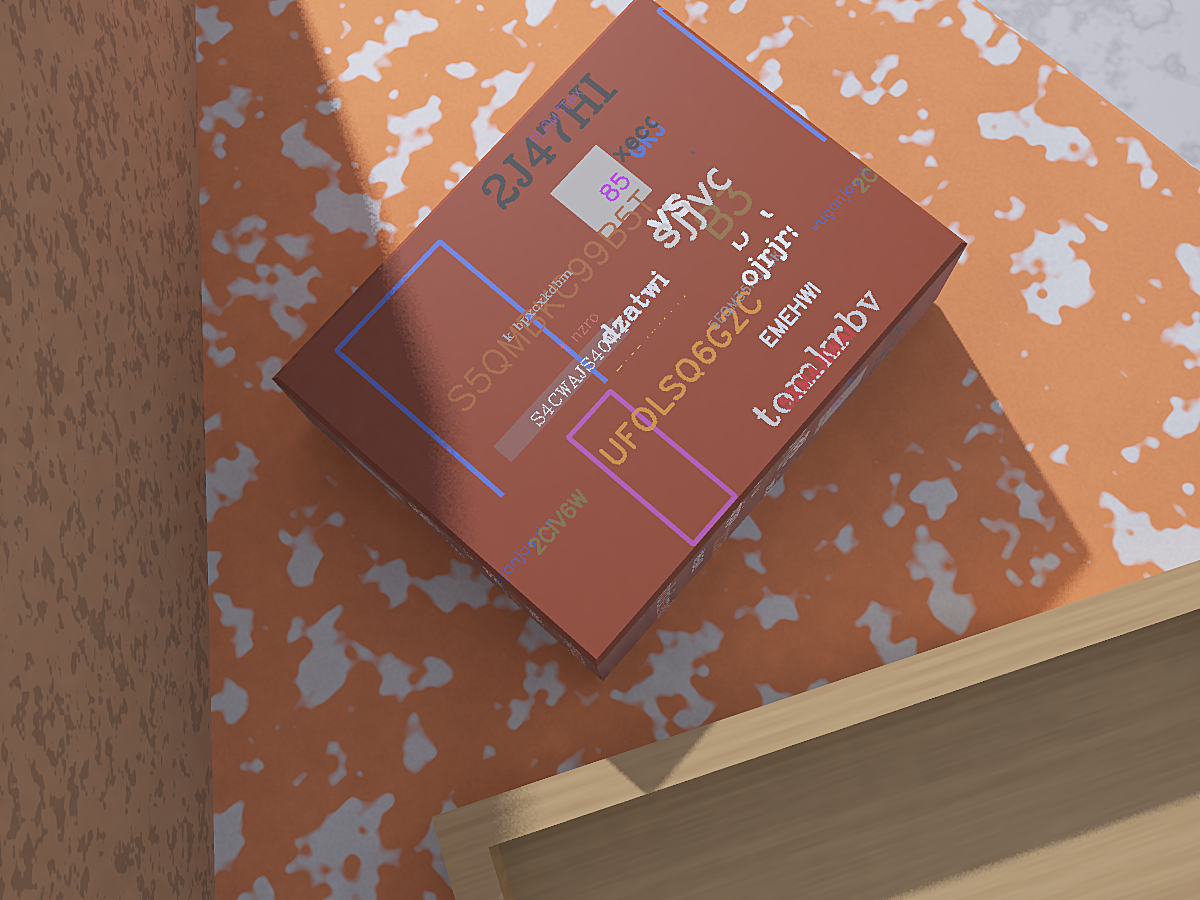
From where the picture was taken, pixel [984, 735] is about twenty-four centimetres away.
The box seen at [621, 330] lies at a distance from pixel [332, 0] of about ten centimetres.
The z-distance from the camera to the box seen at [621, 330] is twenty-three centimetres.
